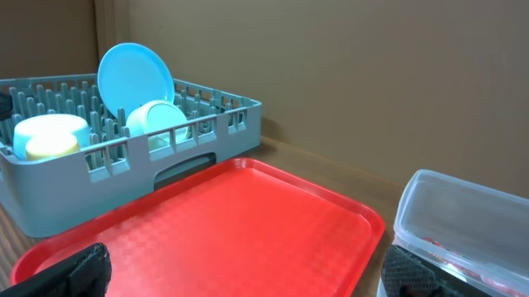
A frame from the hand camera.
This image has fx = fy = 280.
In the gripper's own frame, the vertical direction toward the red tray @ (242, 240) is down.
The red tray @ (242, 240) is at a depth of 37.5 cm.
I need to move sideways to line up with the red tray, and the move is 0.7 cm left.
